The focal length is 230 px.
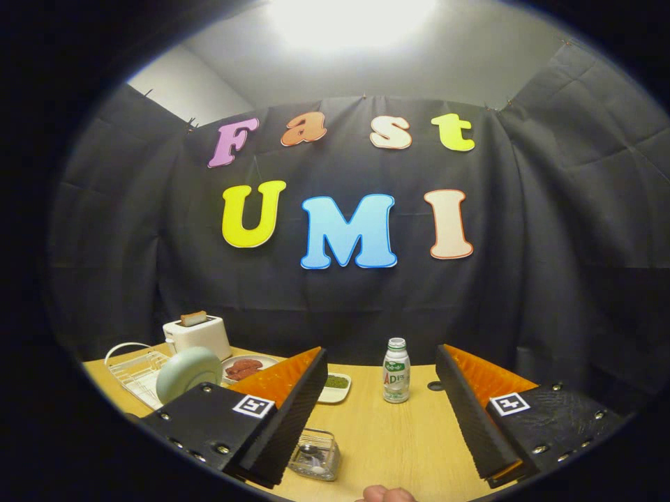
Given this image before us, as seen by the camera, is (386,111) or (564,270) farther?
(386,111)

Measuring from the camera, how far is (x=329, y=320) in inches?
31.53

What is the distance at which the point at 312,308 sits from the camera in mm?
816

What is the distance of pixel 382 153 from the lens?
31.78 inches

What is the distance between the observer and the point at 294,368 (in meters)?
0.116

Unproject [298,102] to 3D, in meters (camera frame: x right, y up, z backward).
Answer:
(-0.238, 0.841, -0.906)

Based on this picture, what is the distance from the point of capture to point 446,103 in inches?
30.33

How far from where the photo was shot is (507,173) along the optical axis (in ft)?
2.162

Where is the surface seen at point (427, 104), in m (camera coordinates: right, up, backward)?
(0.371, 0.798, -0.789)

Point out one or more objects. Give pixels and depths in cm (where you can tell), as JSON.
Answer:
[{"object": "white wire dish rack", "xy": [135, 373]}, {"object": "small clear basket", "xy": [315, 454]}, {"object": "wooden table", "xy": [393, 439]}, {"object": "small white bottle", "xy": [396, 371], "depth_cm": 40.3}, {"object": "pale green plate", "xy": [188, 374]}, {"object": "white toaster", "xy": [197, 335]}]

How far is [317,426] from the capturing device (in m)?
0.334

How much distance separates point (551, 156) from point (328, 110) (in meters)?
0.959

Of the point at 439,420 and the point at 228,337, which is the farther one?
the point at 228,337

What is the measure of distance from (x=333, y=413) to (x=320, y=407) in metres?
0.040

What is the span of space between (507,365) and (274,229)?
1.107m

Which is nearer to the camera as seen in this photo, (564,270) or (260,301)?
(564,270)

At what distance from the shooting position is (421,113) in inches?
31.10

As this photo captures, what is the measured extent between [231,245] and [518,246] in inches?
44.02
